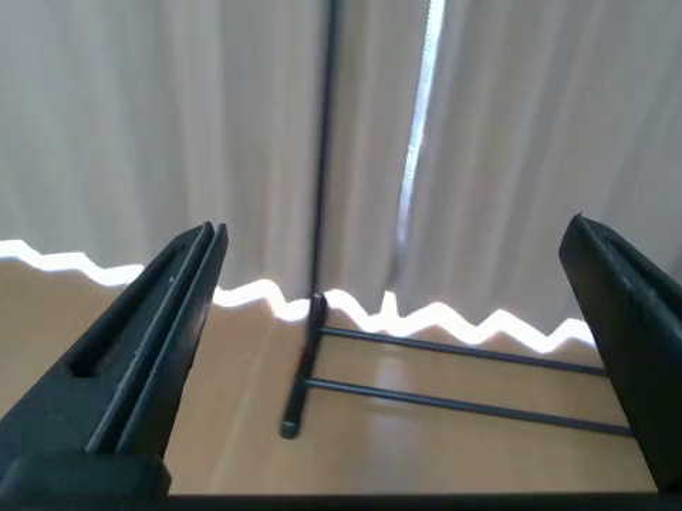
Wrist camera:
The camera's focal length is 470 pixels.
Find the distance between the spot at pixel 405,415 and the camera. A rough figure will do. Use a full sentence.
The spot at pixel 405,415 lies at roughly 971 millimeters from the camera.
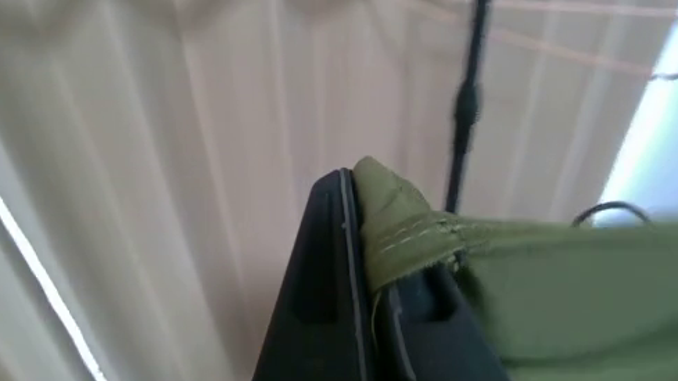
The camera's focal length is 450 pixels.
Find the distance between the spot at pixel 78,4 and the camera. A rough figure will do. Use a full sentence.
The spot at pixel 78,4 lies at roughly 500 millimeters from the camera.
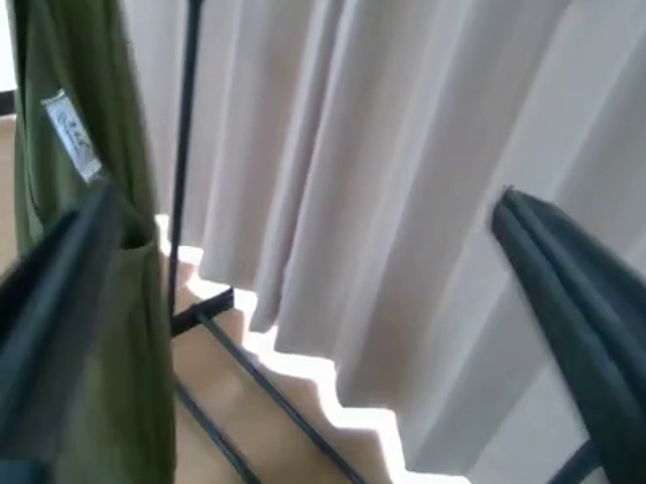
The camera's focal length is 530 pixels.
Find the distance between the spot at pixel 429,219 and the camera. A rough figure will do. Use a full sentence.
The spot at pixel 429,219 lies at roughly 829 millimeters from the camera.
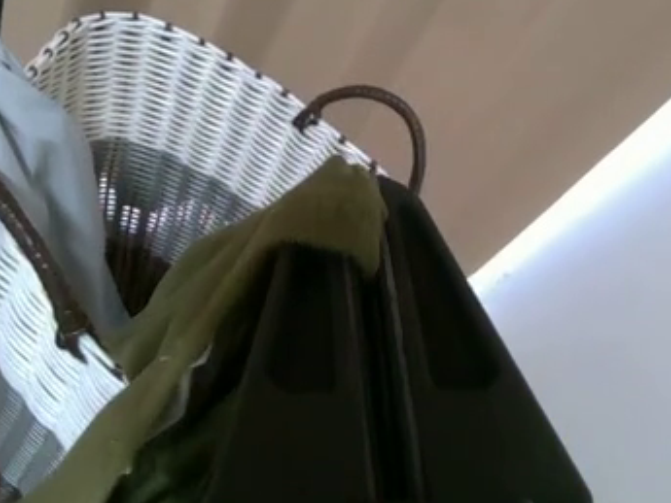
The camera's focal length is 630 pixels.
Find the distance between the spot at pixel 84,268 and the camera. A rough figure will do. Use a full sentence.
The spot at pixel 84,268 lies at roughly 463 millimeters from the camera.
